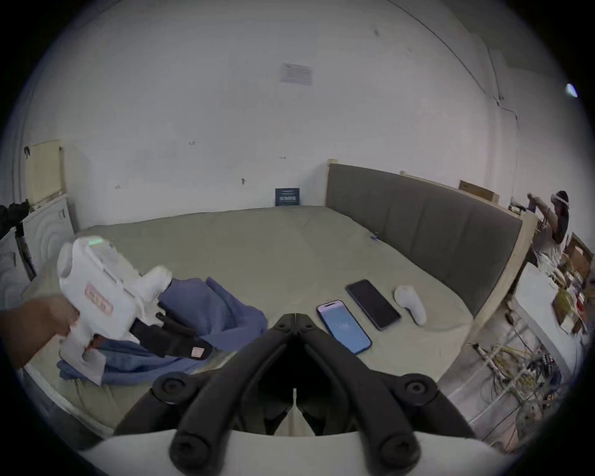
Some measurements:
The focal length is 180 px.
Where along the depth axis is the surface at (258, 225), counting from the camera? ~0.85 m
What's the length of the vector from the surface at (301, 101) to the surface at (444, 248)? ~1.19 m
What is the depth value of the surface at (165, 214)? ~0.99 m
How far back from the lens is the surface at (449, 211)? ~0.39 m
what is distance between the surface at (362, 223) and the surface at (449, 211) ~0.44 m
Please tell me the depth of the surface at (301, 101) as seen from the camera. ~0.97 m
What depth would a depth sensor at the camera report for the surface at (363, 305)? ~0.41 m
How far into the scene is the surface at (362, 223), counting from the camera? ~0.82 m
